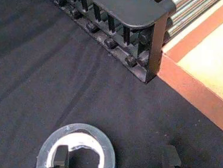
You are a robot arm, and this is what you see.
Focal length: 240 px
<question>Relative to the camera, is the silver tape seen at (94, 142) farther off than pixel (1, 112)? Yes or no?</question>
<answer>no</answer>
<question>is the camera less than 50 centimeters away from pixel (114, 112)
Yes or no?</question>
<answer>yes</answer>
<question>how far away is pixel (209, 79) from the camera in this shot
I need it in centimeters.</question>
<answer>approximately 22.7 centimeters</answer>
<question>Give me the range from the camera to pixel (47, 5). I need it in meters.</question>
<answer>approximately 0.302 meters</answer>
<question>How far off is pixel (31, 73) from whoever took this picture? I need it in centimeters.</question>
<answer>approximately 24.9 centimeters</answer>
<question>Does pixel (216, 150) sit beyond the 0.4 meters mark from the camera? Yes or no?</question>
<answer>no</answer>
